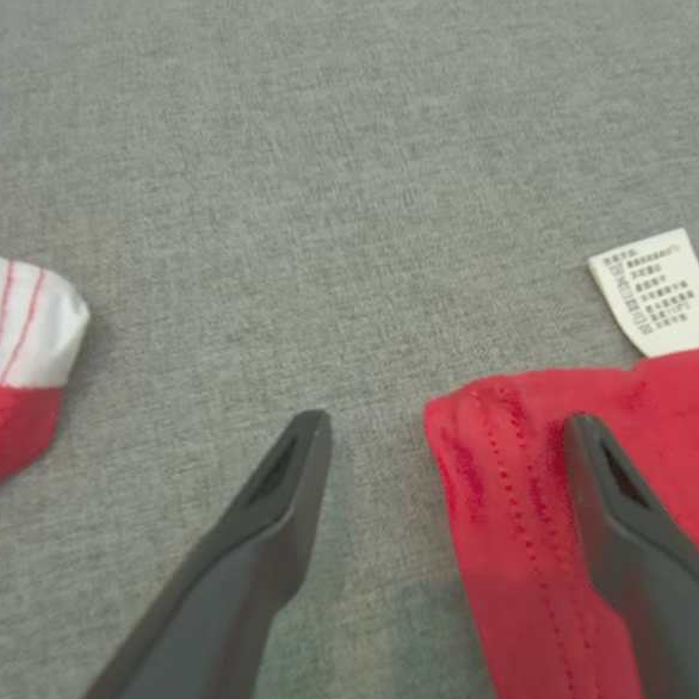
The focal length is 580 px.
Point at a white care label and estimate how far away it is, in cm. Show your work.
Pixel: (666, 309)
Endpoints: (633, 243), (689, 348)
Size in pixels = √((689 - 633)² + (348 - 243)²) = 119 px
Actual size ≈ 2.9 cm
Depth = focal length · actual size / size in pixels = 580 · 2.9 / 119 = 14.1 cm
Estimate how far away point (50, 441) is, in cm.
11.8
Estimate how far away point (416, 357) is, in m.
0.13
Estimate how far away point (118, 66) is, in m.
0.16
